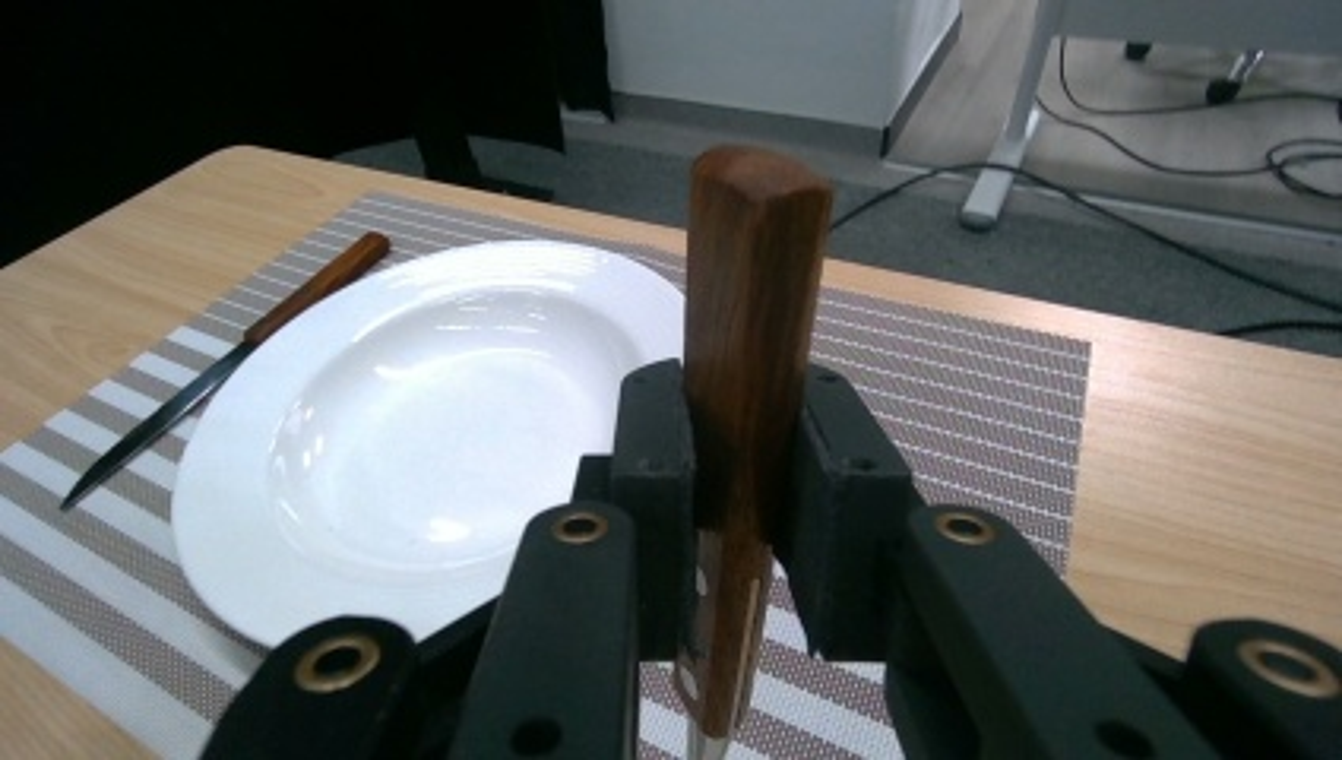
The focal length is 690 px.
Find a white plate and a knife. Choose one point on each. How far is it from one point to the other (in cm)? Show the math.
White plate: pixel (397, 429), depth: about 30.3 cm
Knife: pixel (371, 245), depth: about 40.6 cm
Gap in the image plane: about 11.6 cm
Depth gap = 40.6 - 30.3 = 10.3 cm
Total distance = sqrt(gap in the image plane^2 + depth gap^2) = sqrt(11.6^2 + 10.3^2) = 15.5 cm
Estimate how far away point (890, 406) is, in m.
0.29
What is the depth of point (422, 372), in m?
0.32
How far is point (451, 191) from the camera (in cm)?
46.8
